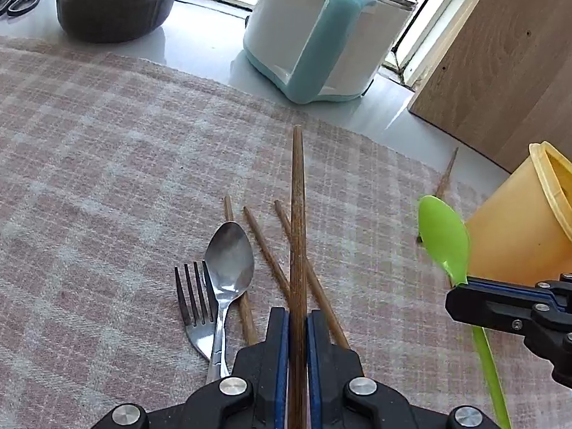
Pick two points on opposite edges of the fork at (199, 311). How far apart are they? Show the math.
Physical span ≈ 2.3 cm
Endpoints: (181, 316), (217, 307)
Span in the image = √((217 − 181)² + (316 − 307)²) = 37 px
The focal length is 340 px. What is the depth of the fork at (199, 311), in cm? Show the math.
Distance = focal length × physical span ÷ span in the image = 340 × 2.3 ÷ 37 = 21.1 cm
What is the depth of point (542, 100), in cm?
39.8
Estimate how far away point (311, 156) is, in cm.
31.5
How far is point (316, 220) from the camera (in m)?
0.28
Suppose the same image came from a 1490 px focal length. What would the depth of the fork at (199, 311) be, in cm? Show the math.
Distance = focal length × physical span ÷ span in the image = 1490 × 2.3 ÷ 37 = 92.6 cm
